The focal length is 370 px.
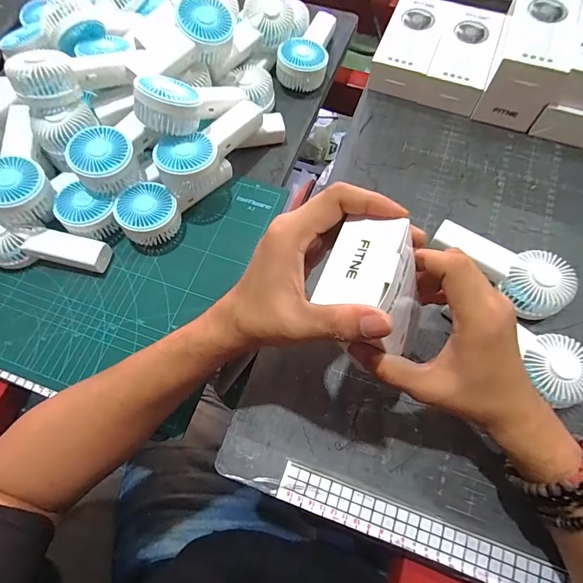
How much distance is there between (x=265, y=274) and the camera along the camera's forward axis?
241mm

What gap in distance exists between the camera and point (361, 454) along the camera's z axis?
330 mm

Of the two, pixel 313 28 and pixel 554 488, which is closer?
pixel 554 488

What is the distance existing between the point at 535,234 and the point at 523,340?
5.67 inches

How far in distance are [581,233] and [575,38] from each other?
0.214 meters

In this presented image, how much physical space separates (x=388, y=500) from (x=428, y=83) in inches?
18.75

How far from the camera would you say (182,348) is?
0.270 m

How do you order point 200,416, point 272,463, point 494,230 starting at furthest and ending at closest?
point 200,416
point 494,230
point 272,463

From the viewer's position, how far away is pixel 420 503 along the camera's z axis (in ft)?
1.030

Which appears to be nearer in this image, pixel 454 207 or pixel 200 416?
pixel 454 207

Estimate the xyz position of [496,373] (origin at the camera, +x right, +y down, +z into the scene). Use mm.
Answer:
(141, 57, 255)

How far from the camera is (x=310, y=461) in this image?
0.329 meters

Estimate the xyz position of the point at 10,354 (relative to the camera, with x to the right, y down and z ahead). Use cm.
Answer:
(-28.6, 6.5, 37.1)

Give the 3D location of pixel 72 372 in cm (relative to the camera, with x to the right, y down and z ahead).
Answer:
(-21.8, 8.2, 36.3)

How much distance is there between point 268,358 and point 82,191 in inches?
10.53

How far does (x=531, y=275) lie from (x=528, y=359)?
83 millimetres

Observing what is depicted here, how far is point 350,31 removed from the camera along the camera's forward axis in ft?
1.880

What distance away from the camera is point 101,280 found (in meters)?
0.404

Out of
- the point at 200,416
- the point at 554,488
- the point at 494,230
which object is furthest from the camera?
the point at 200,416

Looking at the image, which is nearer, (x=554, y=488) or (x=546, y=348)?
(x=554, y=488)

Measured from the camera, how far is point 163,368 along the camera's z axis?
0.273 m

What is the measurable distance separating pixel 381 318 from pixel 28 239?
1.268 feet

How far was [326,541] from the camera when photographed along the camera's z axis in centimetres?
46.1
